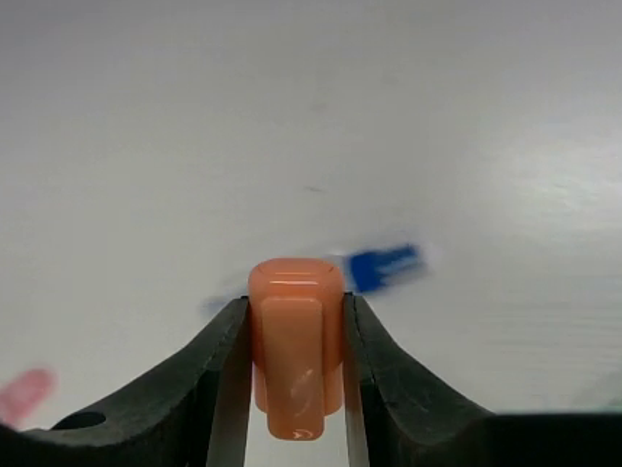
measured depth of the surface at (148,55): 0.408 m.
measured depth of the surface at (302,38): 0.362 m.
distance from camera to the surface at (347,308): 0.134 m.
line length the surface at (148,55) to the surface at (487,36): 0.233 m.
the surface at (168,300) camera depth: 0.378 m.
